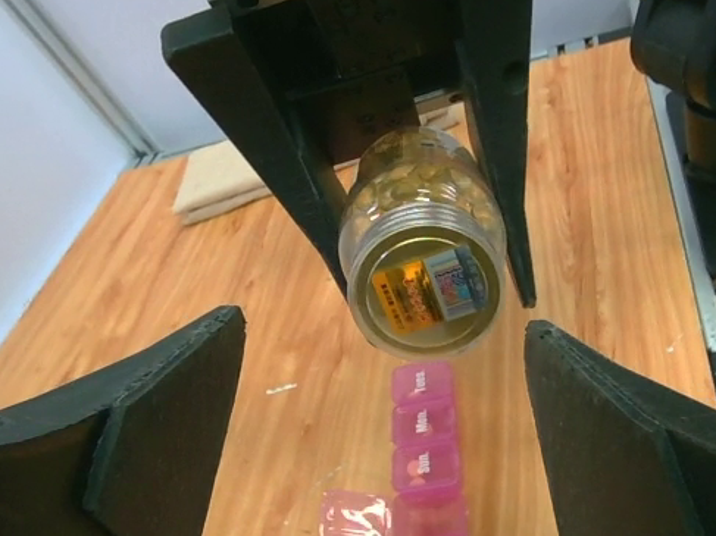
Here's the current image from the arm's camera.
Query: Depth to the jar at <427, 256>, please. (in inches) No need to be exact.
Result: Approximately 5 in
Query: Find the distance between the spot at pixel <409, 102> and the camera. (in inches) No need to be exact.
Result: Approximately 8 in
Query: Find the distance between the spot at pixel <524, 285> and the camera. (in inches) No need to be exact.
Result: Approximately 8 in
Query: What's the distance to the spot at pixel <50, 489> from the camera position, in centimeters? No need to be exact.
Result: Approximately 7 cm
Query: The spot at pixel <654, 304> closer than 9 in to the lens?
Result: No
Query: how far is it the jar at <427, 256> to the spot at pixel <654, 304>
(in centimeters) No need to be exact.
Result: Approximately 28 cm
